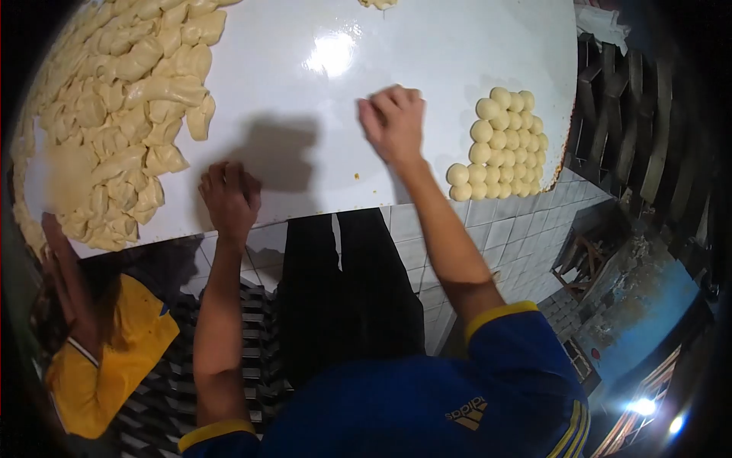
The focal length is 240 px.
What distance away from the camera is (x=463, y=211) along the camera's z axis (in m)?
1.620

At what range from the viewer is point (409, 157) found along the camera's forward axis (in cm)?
35.3

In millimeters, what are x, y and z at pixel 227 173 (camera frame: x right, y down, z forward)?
(-215, -91, 317)

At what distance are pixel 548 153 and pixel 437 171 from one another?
397 millimetres

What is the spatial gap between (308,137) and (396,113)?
14.7cm

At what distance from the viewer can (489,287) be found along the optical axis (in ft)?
1.054

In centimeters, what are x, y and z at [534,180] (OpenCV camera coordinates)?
(45.5, -14.0, 51.0)

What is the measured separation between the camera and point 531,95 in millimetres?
373

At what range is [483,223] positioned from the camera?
5.617 ft

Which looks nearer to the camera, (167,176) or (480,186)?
(167,176)

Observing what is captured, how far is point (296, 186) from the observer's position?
40.1cm

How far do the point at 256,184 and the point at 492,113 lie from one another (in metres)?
0.467

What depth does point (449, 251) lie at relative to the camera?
35.7cm

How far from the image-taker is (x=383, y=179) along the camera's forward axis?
44.0 cm

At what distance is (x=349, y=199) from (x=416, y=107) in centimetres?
20.9

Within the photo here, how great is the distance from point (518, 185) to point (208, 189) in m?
0.677

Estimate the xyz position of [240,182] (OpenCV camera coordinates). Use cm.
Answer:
(-19.9, -8.0, 33.7)

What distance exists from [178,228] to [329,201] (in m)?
0.317

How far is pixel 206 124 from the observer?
28.0 centimetres
